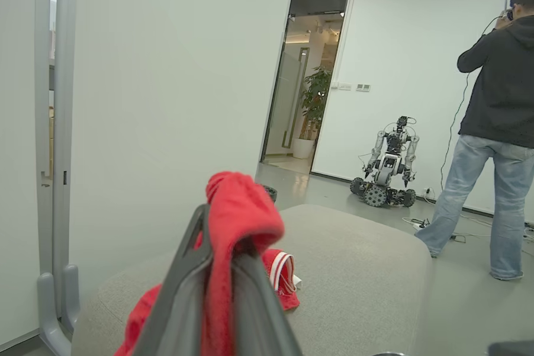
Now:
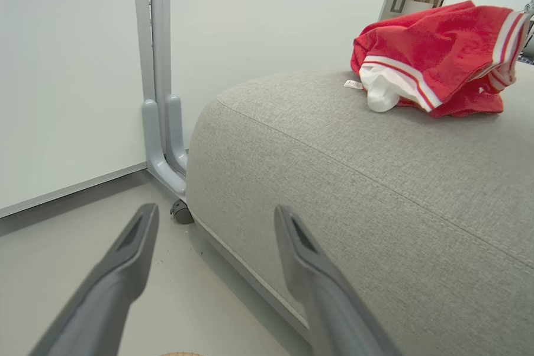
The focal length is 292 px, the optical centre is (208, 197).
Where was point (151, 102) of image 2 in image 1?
[47, 275]
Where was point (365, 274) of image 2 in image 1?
out of view
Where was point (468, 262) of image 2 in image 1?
out of view
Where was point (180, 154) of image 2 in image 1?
[75, 318]
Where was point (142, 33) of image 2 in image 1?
[41, 222]
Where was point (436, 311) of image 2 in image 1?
out of view
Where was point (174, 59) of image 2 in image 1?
[72, 237]
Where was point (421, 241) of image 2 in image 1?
out of view
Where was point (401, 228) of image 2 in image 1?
out of view
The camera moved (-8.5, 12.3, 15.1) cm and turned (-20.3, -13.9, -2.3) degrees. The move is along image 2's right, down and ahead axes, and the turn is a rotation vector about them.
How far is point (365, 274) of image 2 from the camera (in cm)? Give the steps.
Match in image 1: out of view, so can't triangulate
Estimated depth ≈ 28.4 cm
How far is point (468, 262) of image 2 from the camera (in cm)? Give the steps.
Match in image 1: out of view, so can't triangulate
Estimated depth ≈ 22.9 cm
